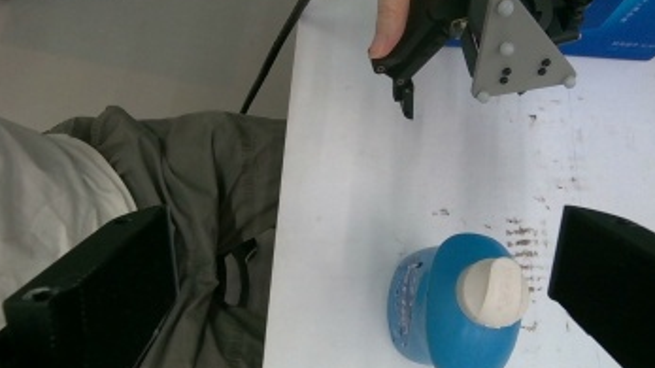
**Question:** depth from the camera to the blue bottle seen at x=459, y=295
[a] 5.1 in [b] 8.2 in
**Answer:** b

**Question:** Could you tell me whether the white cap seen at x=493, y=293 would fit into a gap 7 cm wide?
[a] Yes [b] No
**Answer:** a

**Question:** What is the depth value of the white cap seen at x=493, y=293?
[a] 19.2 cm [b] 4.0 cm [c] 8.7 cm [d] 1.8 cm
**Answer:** a

